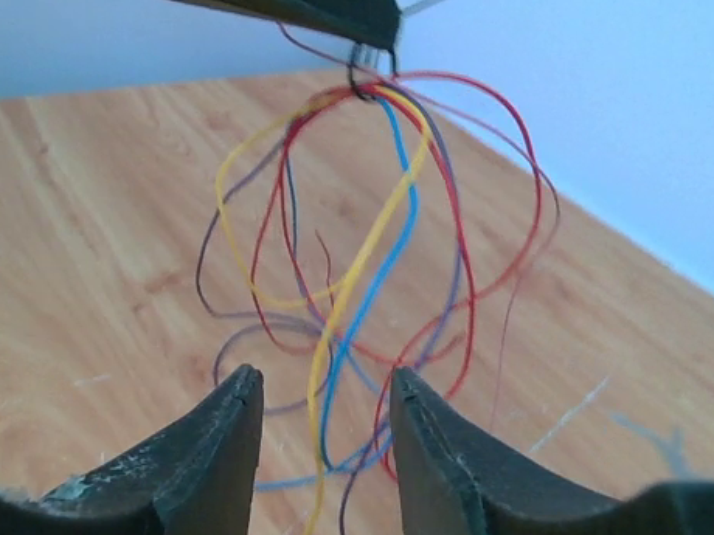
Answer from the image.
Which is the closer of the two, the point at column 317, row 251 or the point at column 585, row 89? The point at column 317, row 251
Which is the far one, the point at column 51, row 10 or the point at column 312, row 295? The point at column 51, row 10
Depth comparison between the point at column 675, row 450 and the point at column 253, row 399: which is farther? The point at column 675, row 450
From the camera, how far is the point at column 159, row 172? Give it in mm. About 530mm
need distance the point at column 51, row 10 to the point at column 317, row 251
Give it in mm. About 382mm
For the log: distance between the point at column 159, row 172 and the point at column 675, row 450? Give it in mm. About 451mm
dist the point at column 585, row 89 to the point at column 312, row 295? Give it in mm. About 380mm
